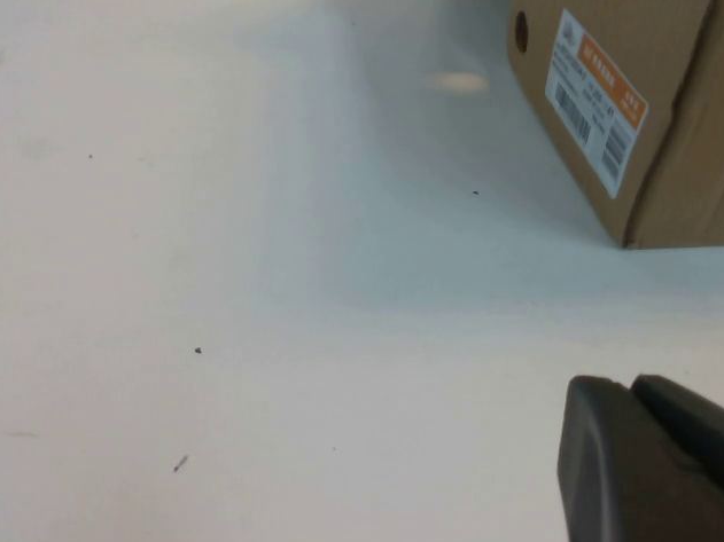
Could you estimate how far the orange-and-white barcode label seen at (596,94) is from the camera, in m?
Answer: 0.346 m
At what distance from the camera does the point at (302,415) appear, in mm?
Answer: 255 mm
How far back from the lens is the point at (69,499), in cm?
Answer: 22.6 cm
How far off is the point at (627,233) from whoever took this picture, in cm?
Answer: 33.0 cm
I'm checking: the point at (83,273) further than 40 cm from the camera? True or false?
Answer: false
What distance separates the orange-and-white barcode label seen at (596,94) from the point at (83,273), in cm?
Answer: 25.5 cm
